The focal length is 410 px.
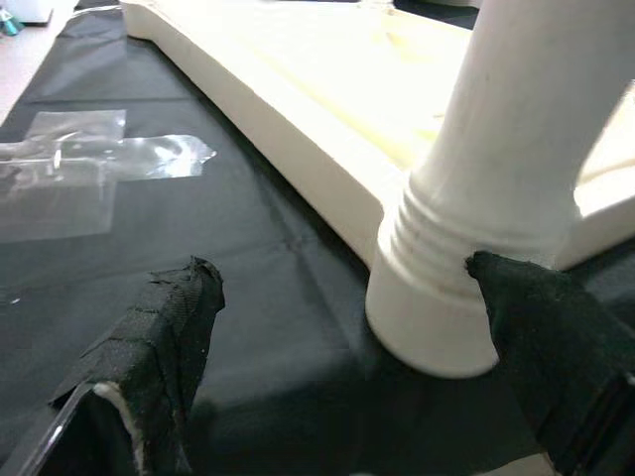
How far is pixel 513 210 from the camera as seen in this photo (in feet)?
0.333

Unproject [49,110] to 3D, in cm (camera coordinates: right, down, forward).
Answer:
(-18.6, -8.9, 27.7)

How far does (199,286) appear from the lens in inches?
3.40

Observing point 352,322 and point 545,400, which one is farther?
point 352,322

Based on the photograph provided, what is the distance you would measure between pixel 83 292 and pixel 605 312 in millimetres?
163

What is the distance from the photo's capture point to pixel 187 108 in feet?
0.978

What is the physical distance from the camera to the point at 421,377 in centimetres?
14.6

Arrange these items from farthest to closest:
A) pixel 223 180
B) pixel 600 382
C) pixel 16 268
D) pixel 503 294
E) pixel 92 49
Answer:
pixel 92 49
pixel 223 180
pixel 16 268
pixel 503 294
pixel 600 382

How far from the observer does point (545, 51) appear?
8.0 centimetres

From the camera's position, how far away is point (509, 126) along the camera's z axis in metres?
0.091

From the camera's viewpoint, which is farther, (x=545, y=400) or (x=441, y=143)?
(x=441, y=143)

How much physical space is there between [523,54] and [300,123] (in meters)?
0.127

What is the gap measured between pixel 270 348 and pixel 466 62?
107 millimetres

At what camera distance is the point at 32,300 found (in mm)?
147

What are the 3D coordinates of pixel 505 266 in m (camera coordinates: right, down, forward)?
(0.043, 0.006, 0.091)

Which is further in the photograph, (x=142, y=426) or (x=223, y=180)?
(x=223, y=180)

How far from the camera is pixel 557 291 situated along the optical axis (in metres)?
0.075

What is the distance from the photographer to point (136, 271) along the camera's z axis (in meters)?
0.164

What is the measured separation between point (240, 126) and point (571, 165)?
20.5 centimetres

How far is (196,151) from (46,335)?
142 millimetres

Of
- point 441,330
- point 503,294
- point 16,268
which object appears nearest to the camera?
point 503,294

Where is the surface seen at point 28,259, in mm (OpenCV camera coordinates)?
(-118, 9, 163)

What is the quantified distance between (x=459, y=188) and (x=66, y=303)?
14.2cm
